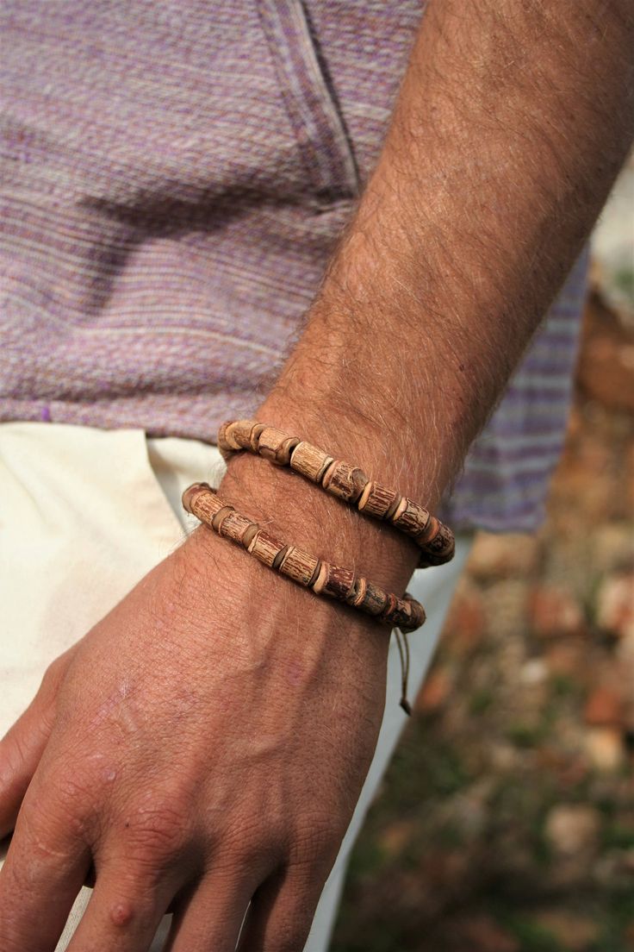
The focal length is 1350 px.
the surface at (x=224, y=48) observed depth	38.3 cm
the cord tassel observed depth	37.9 cm
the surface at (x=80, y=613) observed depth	36.9 cm
